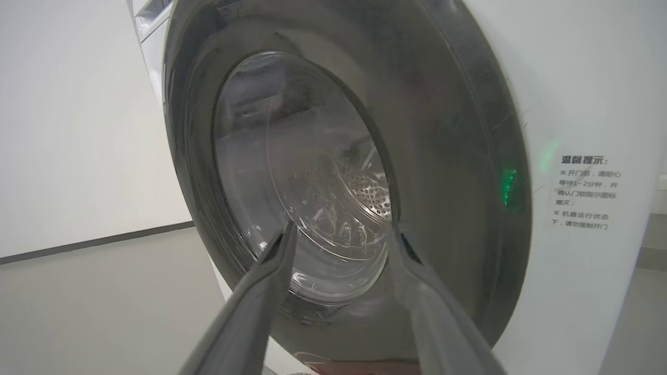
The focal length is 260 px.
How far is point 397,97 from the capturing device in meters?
0.160

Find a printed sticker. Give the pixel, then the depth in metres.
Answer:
[583, 193], 0.150 metres

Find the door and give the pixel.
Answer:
[443, 156]

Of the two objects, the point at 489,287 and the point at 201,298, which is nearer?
the point at 489,287

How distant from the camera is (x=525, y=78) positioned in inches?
5.93

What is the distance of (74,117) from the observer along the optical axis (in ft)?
3.638

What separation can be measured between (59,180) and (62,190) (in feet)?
0.166

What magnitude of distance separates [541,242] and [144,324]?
105.5cm

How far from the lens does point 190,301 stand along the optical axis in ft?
2.885

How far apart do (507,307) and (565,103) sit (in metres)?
0.128

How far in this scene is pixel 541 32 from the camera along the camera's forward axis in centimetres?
13.9

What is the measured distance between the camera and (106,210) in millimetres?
1241

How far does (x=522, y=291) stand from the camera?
0.622 feet

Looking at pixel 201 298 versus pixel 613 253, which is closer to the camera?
pixel 613 253

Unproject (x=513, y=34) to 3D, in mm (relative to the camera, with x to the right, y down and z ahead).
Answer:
(107, -90, 147)

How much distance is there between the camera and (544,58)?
0.142 metres

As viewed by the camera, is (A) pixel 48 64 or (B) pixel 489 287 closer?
(B) pixel 489 287

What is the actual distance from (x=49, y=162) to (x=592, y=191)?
68.81 inches

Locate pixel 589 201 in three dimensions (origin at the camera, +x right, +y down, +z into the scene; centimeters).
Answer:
(15.6, 0.9, 15.0)
